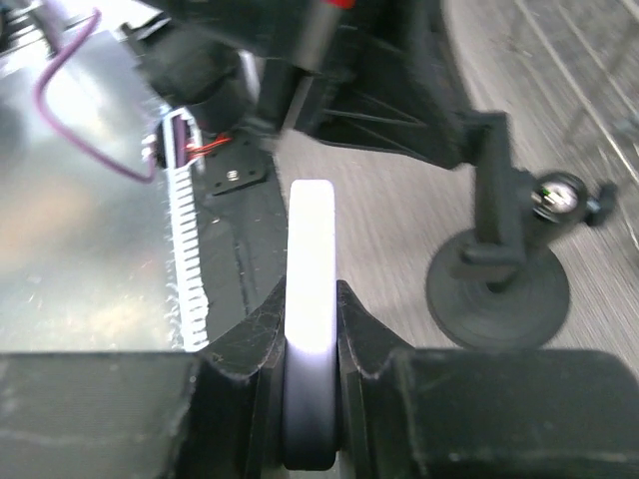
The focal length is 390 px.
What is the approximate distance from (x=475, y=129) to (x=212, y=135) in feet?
1.112

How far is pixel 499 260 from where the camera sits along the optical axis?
15.2 centimetres

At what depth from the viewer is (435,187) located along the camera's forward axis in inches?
14.68

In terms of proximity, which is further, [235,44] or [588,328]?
[588,328]

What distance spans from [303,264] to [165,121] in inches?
18.28

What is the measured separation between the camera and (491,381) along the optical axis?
0.032 m

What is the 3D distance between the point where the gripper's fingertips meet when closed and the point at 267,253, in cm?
24.7

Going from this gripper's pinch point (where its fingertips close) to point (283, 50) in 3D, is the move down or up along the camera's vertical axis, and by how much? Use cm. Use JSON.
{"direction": "up", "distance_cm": 7.8}

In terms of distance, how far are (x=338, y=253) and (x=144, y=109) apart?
13.20 inches

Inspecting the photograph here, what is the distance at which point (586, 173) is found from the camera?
0.343m

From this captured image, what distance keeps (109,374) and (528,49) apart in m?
0.482

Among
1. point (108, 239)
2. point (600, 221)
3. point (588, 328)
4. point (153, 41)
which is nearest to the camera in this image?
point (600, 221)

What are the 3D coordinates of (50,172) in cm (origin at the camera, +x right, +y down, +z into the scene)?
(-35.5, -8.8, 50.7)

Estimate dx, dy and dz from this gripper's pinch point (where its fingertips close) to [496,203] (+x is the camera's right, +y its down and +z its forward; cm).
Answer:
(7.4, -3.3, 0.8)

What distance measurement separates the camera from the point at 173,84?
1.127 ft

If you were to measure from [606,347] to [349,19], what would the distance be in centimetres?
31.3

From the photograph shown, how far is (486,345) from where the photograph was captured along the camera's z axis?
0.301m

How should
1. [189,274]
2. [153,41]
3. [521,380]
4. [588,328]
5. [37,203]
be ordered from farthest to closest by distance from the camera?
[37,203]
[189,274]
[153,41]
[588,328]
[521,380]

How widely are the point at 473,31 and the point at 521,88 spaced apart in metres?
0.092

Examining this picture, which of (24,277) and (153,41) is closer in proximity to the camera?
(153,41)

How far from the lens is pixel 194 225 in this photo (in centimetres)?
42.2

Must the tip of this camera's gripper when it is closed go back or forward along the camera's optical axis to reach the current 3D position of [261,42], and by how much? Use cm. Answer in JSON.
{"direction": "back", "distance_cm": 2.4}

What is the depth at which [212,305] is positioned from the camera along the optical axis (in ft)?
1.258

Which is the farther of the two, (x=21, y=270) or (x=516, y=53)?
(x=21, y=270)

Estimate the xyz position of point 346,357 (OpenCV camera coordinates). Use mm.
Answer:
(5, 23, 74)

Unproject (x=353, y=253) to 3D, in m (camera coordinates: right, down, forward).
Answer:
(0.031, 0.014, 0.370)

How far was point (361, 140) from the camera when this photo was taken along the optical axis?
7.28 inches
